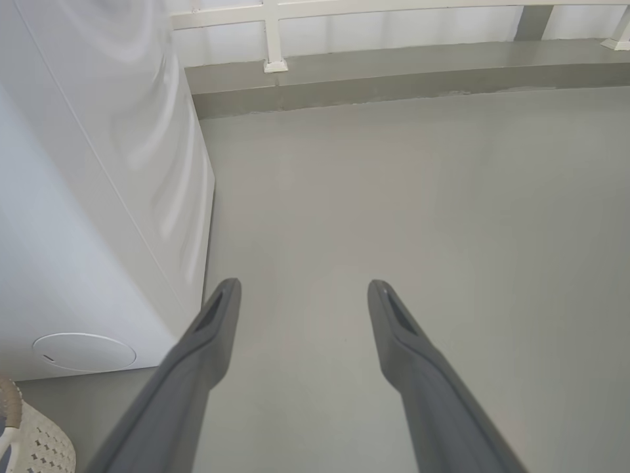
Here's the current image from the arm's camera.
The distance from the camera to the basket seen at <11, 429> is 0.238 m.
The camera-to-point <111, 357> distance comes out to 0.361 m.
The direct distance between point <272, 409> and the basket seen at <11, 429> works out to 0.257 m.
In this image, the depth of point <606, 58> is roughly 1.036 m.
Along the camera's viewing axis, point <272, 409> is 0.383 m out.
